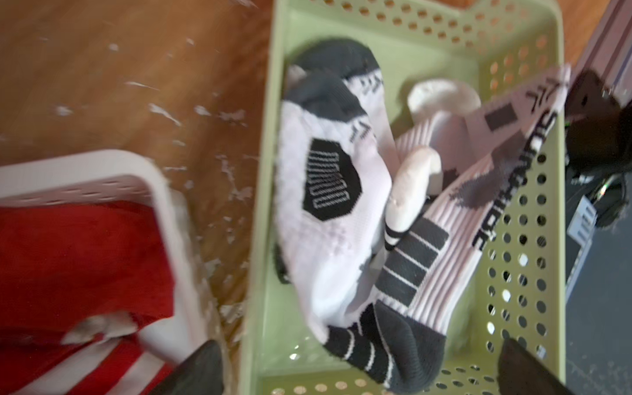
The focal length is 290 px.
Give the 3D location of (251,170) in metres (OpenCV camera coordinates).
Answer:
(-0.047, -0.020, 0.231)

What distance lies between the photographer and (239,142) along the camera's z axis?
0.23 metres

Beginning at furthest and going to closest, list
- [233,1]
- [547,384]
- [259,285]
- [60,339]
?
[233,1]
[60,339]
[259,285]
[547,384]

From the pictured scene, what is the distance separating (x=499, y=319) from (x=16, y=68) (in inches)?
14.98

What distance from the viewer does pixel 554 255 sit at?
18.9 centimetres

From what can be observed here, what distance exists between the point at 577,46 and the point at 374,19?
281 millimetres

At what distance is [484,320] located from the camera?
246mm

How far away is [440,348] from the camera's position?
6.80 inches

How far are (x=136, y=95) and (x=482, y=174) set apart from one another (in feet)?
0.79

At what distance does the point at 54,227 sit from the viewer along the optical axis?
155mm

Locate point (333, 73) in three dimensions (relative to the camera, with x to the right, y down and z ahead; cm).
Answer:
(1.4, -8.3, 20.7)

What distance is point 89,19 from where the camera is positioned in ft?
0.71

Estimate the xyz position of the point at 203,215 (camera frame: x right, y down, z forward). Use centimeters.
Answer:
(-7.8, 1.2, 22.3)

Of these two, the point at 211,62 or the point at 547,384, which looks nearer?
the point at 547,384

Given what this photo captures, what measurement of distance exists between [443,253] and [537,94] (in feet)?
0.39

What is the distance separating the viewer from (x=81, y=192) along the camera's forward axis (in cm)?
15.2

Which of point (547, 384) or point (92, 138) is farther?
point (92, 138)

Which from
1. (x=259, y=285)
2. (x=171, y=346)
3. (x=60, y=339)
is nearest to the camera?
(x=259, y=285)

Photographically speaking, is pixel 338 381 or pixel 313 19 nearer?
pixel 338 381

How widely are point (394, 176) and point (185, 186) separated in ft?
0.49

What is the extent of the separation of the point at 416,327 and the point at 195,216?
0.17 meters

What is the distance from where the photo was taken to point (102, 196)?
16.8 centimetres

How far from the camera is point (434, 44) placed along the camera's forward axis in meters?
0.25
